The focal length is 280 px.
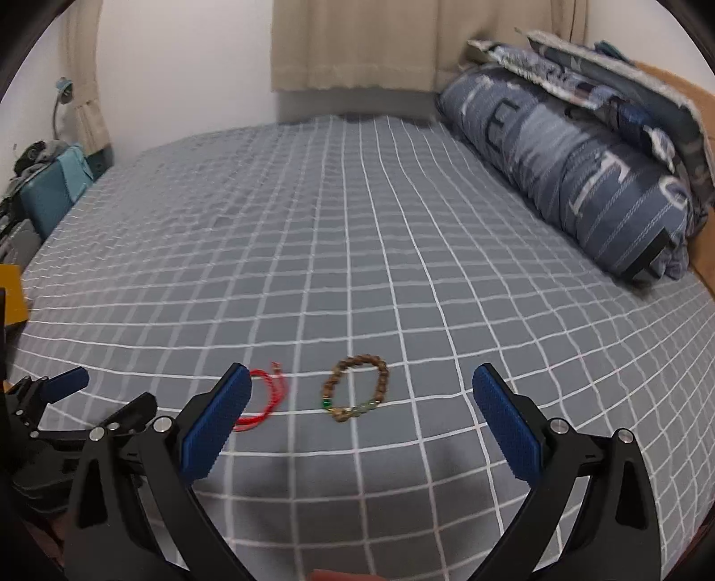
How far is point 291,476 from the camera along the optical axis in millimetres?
162

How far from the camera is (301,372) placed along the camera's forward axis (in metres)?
0.232

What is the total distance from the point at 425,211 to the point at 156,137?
1112 millimetres

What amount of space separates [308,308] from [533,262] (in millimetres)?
335

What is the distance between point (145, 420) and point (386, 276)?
0.294 meters

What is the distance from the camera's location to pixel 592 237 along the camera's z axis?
1.181 ft

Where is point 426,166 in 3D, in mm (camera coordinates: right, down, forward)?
(158, -322, 642)

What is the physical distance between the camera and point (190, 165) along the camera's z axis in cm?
65.4

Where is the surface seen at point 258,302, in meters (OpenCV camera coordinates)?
(-0.120, 0.013, 0.297)

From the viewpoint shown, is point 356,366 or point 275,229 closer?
point 356,366

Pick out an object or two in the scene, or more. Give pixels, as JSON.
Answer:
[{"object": "bead bracelet", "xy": [356, 388]}, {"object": "red bracelet", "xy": [264, 397]}]

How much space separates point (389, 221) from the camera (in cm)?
44.6

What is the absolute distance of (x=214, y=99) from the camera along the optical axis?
28.13 inches

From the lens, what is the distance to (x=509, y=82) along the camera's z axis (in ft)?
1.665

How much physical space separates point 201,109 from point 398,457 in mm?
1167

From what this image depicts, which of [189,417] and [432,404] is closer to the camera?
[189,417]

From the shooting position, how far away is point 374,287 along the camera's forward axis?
1.057 feet
